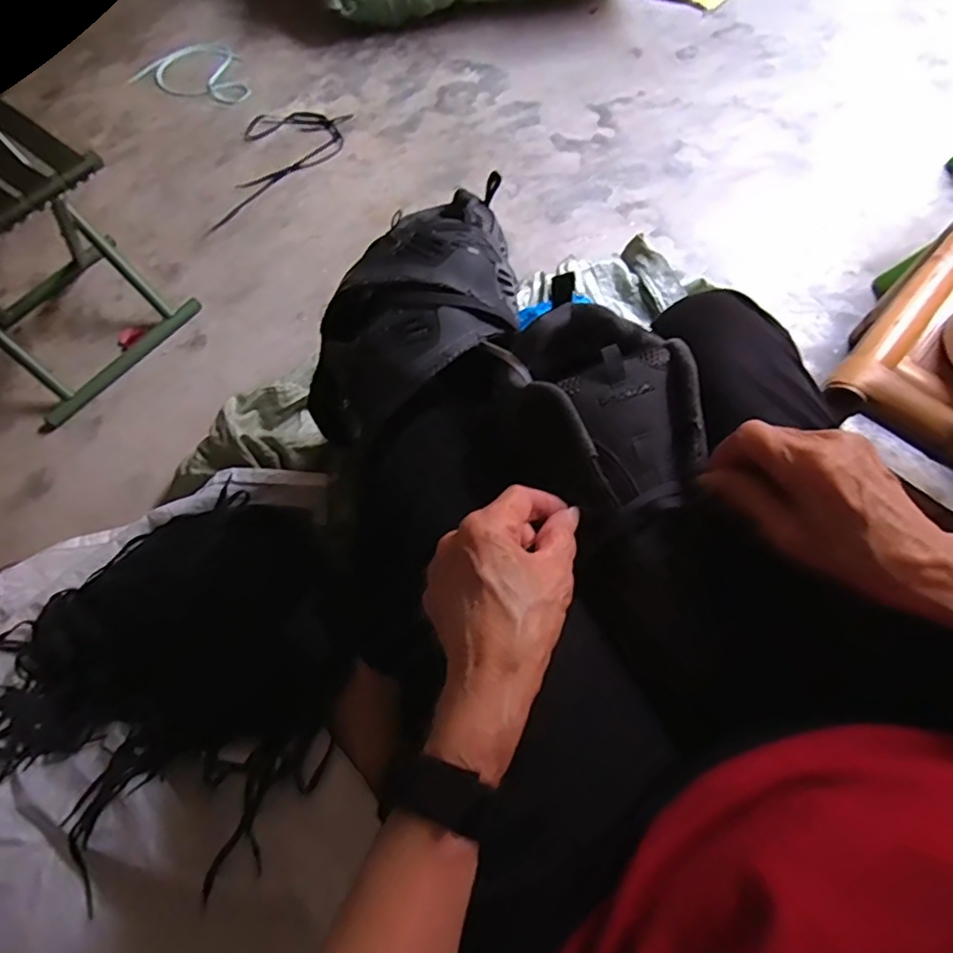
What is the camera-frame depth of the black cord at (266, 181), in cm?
120.5
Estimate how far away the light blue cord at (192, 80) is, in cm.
132.2
